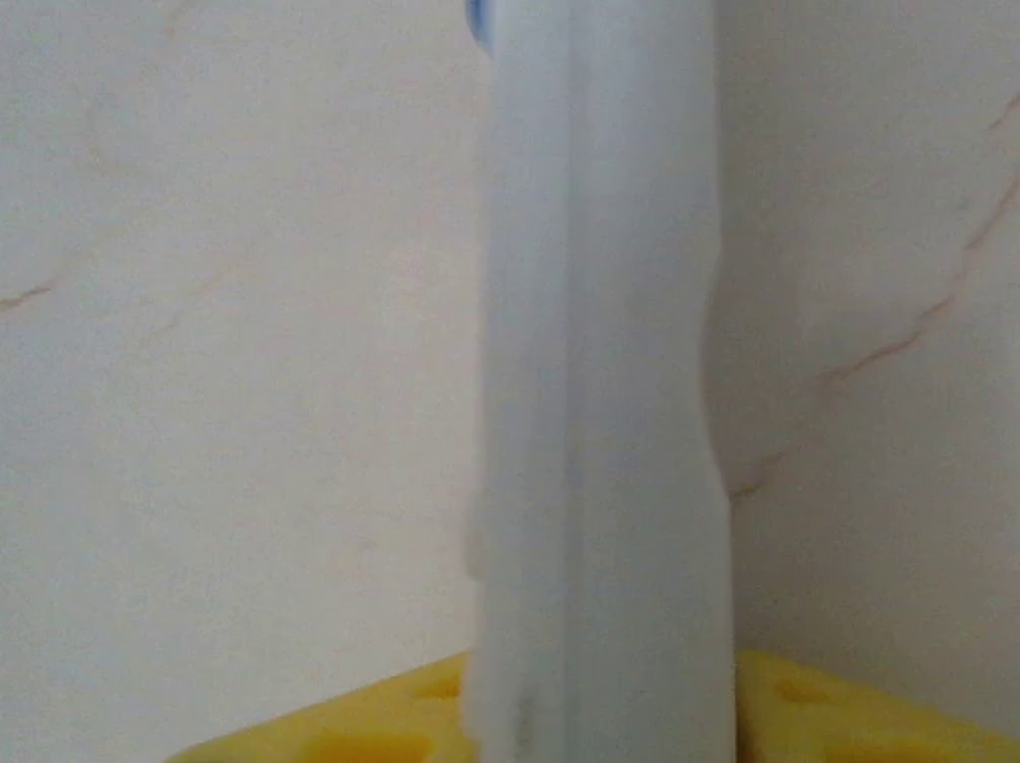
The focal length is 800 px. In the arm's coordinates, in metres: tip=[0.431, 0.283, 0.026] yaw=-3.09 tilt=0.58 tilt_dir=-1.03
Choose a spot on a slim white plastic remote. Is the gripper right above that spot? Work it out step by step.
Slim white plastic remote: pixel (600, 681)
Going straight down, the gripper lands at: (623, 687)
Error right in the picture ≈ 0.007 m, ignoring height (the point only appears left of the landing spot because of the viewpoint)
Error up in the picture ≈ 0.010 m
Picture right, in the arm's axes = (cos(yaw), sin(yaw)) = (cos(-3.09), sin(-3.09)) = (-0.999, -0.052)
Picture up, in the arm's axes = (-sin(yaw), cos(yaw)) = (0.052, -0.999)
Move = error right × picture right + error up × picture up = 0.007 × (-0.999, -0.052) + 0.010 × (0.052, -0.999) = (-0.006, -0.010) m
Target = tip + move = (0.431, 0.283) + (-0.006, -0.010) = (0.425, 0.273) m
Distance to move = √((-0.006)² + (-0.010)²) = 0.012 m
Lined up (within 0.02 m)? 0.012 < 0.02, so yes
